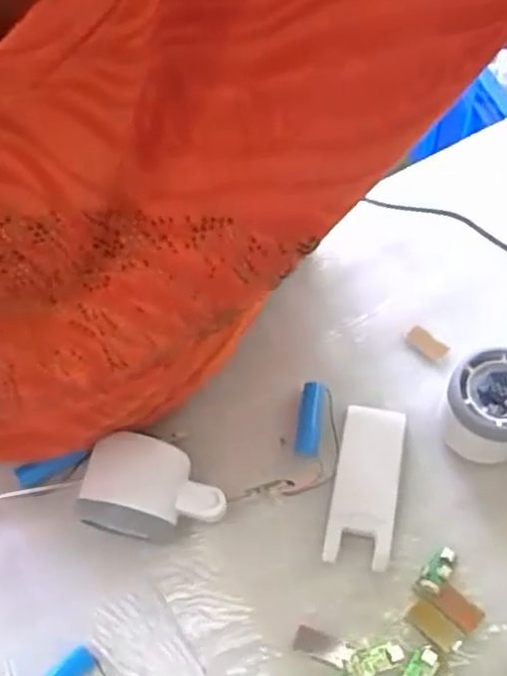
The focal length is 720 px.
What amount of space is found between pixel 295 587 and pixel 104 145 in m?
0.29

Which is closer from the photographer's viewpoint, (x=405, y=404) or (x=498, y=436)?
(x=498, y=436)

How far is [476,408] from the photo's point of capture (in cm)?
41.3

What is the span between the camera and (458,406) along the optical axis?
0.41 meters

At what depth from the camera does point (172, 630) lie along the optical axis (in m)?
0.40

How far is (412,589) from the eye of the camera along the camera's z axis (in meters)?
0.41

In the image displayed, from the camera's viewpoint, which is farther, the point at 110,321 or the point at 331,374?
the point at 331,374

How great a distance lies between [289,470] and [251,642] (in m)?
0.11

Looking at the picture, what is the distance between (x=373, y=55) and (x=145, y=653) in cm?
33.5

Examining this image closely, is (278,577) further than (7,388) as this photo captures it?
Yes

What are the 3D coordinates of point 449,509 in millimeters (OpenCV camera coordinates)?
(119, 105, 431)

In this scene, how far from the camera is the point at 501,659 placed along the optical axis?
38.6cm

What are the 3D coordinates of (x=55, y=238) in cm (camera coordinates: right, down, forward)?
(-6.5, -3.2, 23.9)

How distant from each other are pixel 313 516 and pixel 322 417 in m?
0.07

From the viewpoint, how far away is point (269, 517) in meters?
0.43

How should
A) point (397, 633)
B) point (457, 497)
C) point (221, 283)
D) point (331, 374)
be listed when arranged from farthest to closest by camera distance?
point (331, 374)
point (457, 497)
point (397, 633)
point (221, 283)

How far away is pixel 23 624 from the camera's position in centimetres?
40.7

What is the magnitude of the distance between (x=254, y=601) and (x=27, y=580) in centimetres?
14.0

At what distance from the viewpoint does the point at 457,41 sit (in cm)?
20.9

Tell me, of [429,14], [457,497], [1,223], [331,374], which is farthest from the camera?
[331,374]

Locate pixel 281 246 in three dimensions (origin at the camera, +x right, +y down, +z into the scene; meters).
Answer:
(0.010, -0.031, 0.252)

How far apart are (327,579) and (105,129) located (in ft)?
0.97

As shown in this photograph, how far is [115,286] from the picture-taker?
0.869 feet
